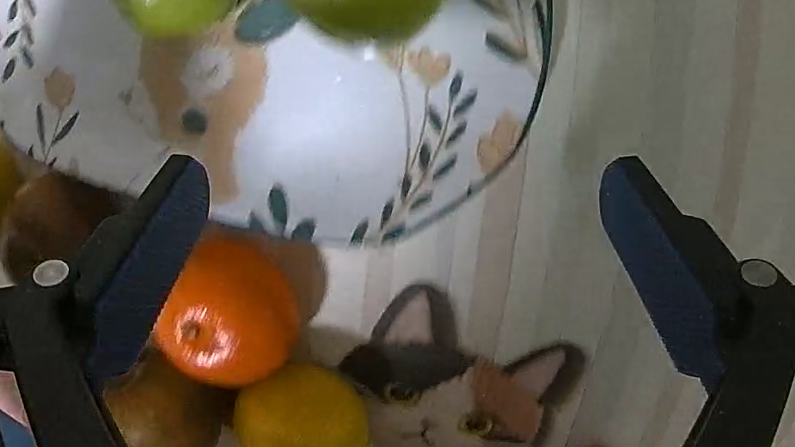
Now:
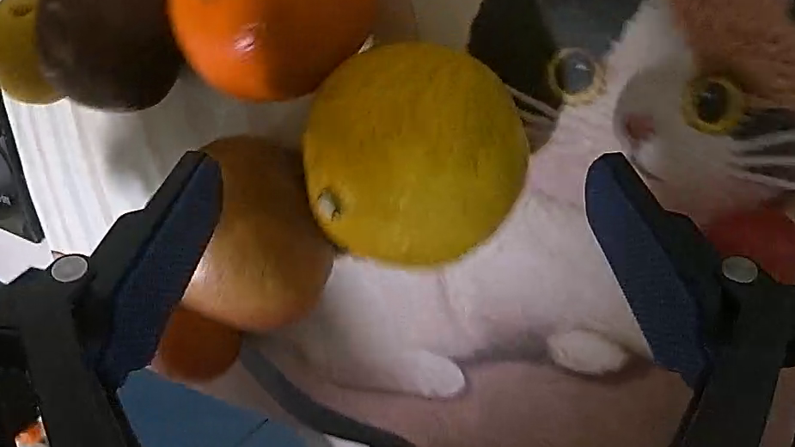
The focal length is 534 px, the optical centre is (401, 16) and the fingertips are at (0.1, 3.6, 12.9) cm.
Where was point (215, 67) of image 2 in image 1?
[181, 364]
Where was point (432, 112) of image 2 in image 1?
[329, 426]
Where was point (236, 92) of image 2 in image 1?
[192, 373]
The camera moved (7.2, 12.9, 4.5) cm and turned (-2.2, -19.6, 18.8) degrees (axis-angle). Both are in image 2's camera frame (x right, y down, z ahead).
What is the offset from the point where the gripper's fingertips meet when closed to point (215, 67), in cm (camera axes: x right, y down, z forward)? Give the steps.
Match in image 1: (181, 364)
Lens distortion: too large to triangulate
Depth by eye ≈ 13.7 cm
Right of the camera ≈ -5.0 cm
Down from the camera ≈ 1.4 cm
Offset = (right, down, depth) - fingertips = (-5.0, 1.4, 13.7) - (0.1, 3.6, 12.9) = (-5.1, -2.2, 0.8) cm
Is that point where the fingertips would close? no
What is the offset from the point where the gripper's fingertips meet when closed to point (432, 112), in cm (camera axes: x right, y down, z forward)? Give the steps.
Match in image 1: (329, 426)
Lens distortion: too large to triangulate
Depth by eye ≈ 11.2 cm
Right of the camera = (x - centre x) * depth / focal length = (432 - 401) * 11.2 / 534 = 0.7 cm
Down from the camera = (y - centre y) * depth / focal length = (112 - 16) * 11.2 / 534 = 2.0 cm
Offset = (right, down, depth) - fingertips = (0.7, 2.0, 11.2) - (0.1, 3.6, 12.9) = (0.6, -1.6, -1.7) cm
Is that point where the fingertips would close? no
